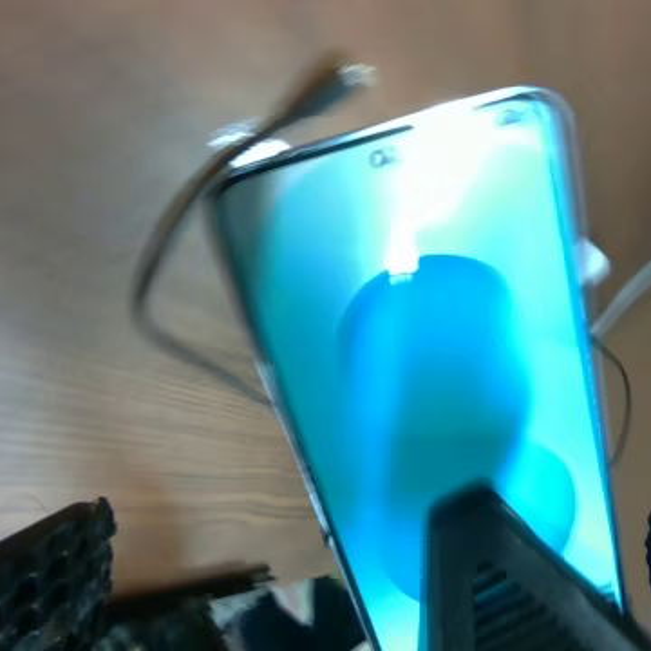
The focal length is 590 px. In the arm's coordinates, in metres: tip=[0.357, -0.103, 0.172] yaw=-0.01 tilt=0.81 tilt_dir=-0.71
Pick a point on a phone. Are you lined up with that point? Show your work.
Phone: at (396, 228)
Spot straight below the gripper: (19, 50)
Error right in the image ≈ 0.036 m
Error up in the image ≈ 0.013 m (as if seen from straight overhead; perspective puts the point's pixel below the landing spot)
Image right, in the arm's axes = (cos(yaw), sin(yaw)) = (cos(-0.01), sin(-0.01)) = (1.000, -0.010)
Image up, in the arm's axes = (-sin(yaw), cos(yaw)) = (0.010, 1.000)
Move = error right * image right + error up * image up = 0.036 * (1.000, -0.010) + 0.013 * (0.010, 1.000) = (0.036, 0.013) m
Goal = tip + move = (0.357, -0.103) + (0.036, 0.013) = (0.393, -0.090) m
Distance to move = sqrt(0.036^2 + 0.013^2) = 0.038 m
Lined up (within 0.02 m)? 0.038 >= 0.02, so no
